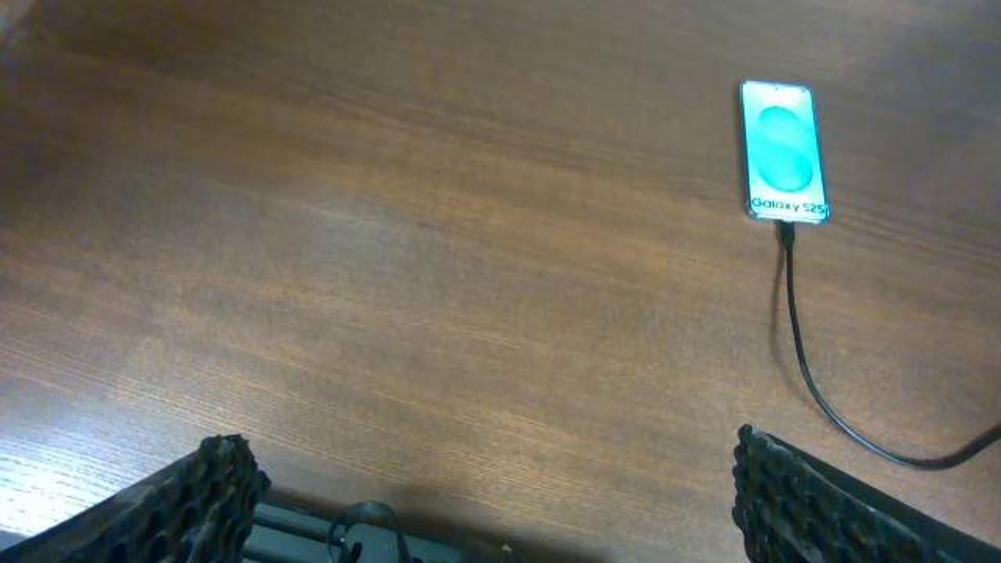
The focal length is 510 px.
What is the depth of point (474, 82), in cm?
48.5
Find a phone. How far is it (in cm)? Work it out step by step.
Pixel: (787, 193)
Opposite edges: (746, 154), (818, 150)
Span in the image = √((818 - 746)² + (154 - 150)²) = 72 px
Real span ≈ 7.0 cm
Distance from the camera = focal length · real span / span in the image = 510 · 7.0 / 72 = 49.6 cm
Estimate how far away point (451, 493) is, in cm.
36.3
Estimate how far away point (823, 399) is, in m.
0.395
